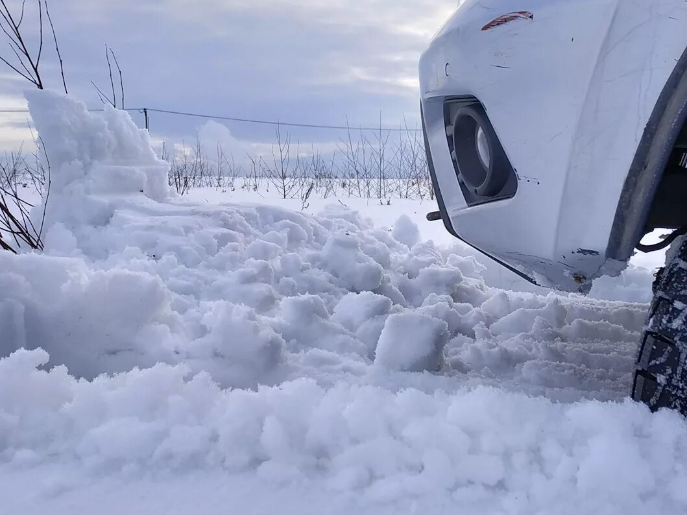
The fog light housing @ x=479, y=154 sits 132.3 cm from the camera.
